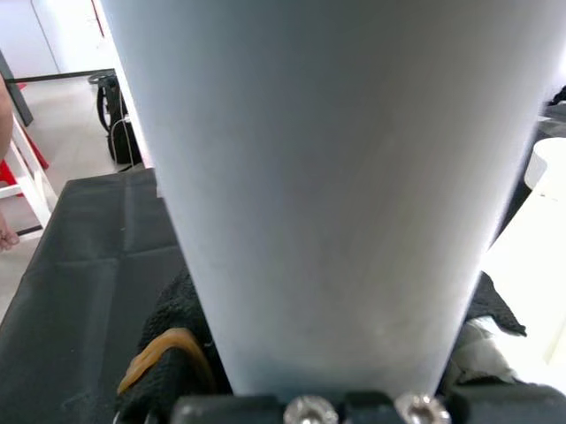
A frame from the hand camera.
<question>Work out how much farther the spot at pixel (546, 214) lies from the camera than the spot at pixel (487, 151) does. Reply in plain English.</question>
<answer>It's 23.3 cm farther away.</answer>
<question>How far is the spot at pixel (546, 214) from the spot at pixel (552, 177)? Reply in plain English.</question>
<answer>approx 5.6 cm</answer>
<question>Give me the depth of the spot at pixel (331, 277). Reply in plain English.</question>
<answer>I'd estimate 5.1 cm.</answer>
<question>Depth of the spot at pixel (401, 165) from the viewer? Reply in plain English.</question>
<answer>About 4.3 cm.</answer>
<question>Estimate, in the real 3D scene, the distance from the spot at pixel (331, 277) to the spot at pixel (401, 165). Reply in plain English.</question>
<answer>It's about 1.9 cm.</answer>
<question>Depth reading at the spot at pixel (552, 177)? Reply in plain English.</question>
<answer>Roughly 31.3 cm from the viewpoint.</answer>
